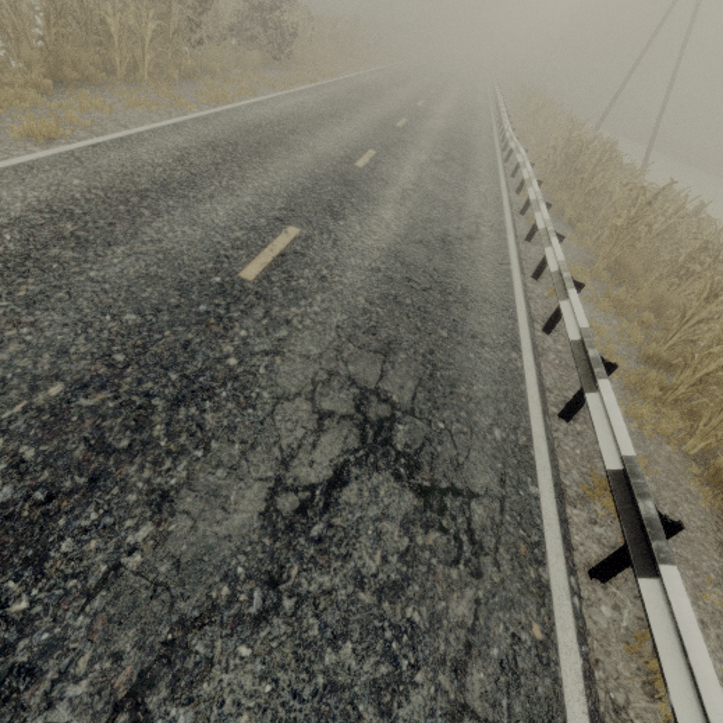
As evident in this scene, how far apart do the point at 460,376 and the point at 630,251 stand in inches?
341

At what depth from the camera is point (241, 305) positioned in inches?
184

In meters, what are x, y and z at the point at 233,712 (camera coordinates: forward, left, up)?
(2.20, 0.64, -1.74)

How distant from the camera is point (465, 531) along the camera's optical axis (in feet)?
11.5

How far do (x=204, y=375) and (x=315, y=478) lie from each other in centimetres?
132

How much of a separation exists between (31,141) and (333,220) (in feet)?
15.5

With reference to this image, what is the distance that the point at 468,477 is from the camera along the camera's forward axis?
395 cm

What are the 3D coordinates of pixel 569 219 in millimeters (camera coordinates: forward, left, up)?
(13029, -5956, 4097)

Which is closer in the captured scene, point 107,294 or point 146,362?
point 146,362

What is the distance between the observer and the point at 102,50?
9.93m

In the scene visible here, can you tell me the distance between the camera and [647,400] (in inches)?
251

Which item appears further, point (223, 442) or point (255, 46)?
point (255, 46)

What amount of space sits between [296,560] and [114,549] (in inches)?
42.3

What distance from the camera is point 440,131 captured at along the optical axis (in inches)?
630

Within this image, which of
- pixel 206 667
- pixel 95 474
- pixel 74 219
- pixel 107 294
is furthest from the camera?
pixel 74 219

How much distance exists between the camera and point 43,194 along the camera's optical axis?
5250 mm

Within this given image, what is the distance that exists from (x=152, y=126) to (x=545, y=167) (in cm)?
1321

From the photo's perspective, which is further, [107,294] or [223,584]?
[107,294]

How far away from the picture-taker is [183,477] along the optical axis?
9.92 ft

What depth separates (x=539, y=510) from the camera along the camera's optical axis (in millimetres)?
3981

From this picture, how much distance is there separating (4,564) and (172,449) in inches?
43.1

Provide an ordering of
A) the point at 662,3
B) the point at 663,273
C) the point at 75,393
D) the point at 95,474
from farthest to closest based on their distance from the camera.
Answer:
1. the point at 662,3
2. the point at 663,273
3. the point at 75,393
4. the point at 95,474
